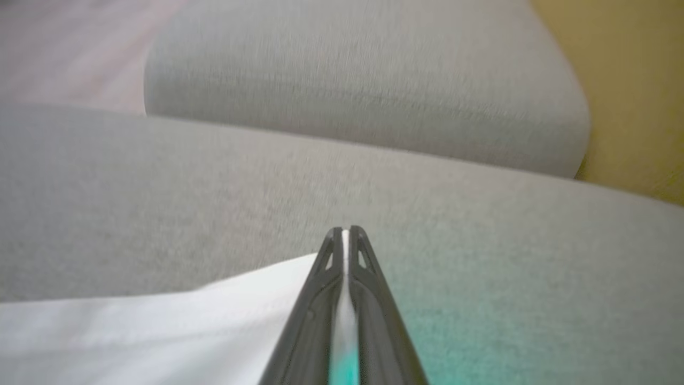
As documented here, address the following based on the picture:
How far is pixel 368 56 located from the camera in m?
0.281

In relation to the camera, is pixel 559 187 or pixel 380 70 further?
pixel 380 70

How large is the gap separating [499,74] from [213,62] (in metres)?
0.312

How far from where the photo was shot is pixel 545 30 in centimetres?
35.5

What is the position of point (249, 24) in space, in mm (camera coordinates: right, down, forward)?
(-107, -219, 300)

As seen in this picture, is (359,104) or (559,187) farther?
(359,104)

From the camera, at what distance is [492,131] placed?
280mm

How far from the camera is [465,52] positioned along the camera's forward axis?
0.291 m

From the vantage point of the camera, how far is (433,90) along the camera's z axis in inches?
10.70

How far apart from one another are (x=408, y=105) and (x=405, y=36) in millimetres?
91

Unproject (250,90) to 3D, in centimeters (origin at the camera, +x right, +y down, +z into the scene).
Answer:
(-10.0, -13.5, 28.5)

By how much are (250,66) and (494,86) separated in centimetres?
26.1

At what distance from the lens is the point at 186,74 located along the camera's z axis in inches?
11.33

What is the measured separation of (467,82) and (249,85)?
9.14 inches

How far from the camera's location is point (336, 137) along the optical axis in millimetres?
298

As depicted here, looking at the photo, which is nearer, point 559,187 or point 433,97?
point 559,187

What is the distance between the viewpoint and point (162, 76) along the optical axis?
0.289 metres

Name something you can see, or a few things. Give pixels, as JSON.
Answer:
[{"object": "white sleeve", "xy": [160, 331]}]
